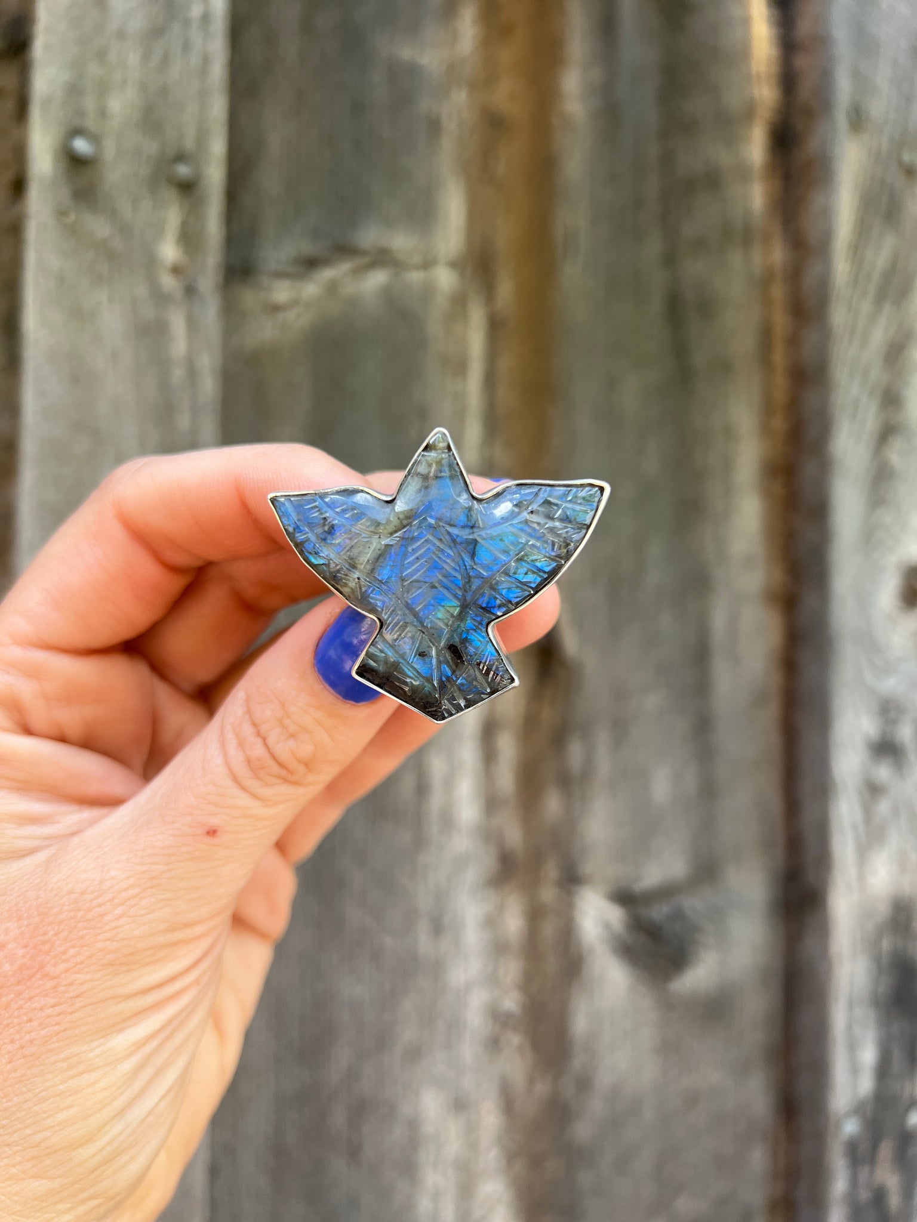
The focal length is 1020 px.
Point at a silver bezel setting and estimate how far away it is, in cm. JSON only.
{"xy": [476, 497], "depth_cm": 16.9}
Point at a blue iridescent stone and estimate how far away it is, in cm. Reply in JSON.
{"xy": [439, 568], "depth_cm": 16.6}
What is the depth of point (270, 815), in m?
0.170
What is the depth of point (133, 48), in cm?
21.6
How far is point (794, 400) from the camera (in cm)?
22.3
